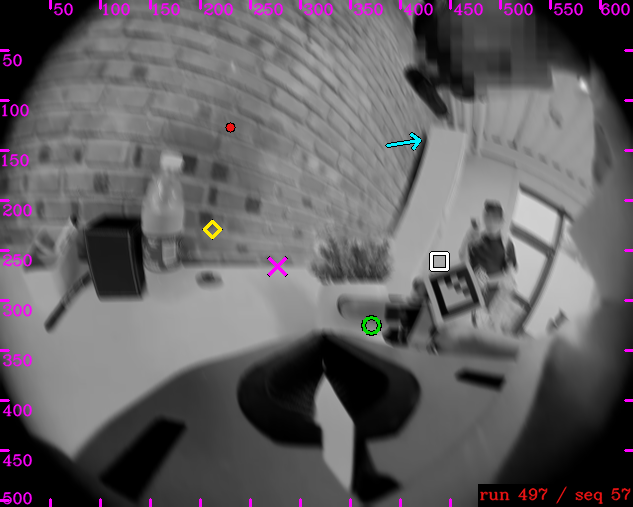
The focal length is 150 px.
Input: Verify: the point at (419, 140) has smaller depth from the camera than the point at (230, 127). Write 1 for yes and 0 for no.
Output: 0
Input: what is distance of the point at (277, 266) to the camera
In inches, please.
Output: Looks like 19.1 inches.
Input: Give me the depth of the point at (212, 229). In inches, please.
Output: 12.6 inches.
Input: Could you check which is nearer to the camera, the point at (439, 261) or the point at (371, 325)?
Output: The point at (371, 325) is closer.
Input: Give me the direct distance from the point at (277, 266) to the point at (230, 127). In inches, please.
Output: Best guess: 16.0 inches.
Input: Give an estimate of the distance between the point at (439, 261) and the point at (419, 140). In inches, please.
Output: Straight line: 55.4 inches.
